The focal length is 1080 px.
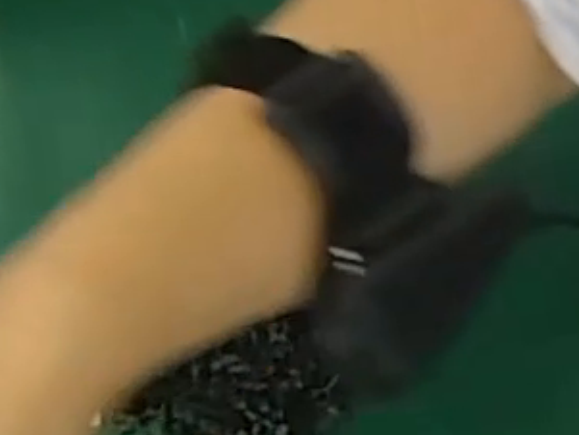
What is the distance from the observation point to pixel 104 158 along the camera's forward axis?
56.8 centimetres

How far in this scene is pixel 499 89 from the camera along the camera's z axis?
1.028ft

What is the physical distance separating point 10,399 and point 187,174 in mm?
63

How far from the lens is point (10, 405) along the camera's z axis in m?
0.24

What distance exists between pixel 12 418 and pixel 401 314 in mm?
96

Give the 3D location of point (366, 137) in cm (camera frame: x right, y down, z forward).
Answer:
(2.1, -2.1, 28.6)

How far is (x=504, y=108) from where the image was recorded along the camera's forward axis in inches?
12.40

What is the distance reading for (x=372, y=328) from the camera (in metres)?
0.28

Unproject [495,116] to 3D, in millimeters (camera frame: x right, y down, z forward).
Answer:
(61, -30, 315)

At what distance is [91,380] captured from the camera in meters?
0.25

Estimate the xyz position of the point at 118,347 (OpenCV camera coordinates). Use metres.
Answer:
(-0.037, 0.029, 0.253)

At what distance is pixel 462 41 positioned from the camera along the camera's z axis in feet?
1.02

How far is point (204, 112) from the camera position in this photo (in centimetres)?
27.8

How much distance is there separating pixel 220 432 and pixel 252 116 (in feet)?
0.44

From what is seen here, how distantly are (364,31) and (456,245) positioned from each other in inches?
2.71

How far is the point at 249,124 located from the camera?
278mm
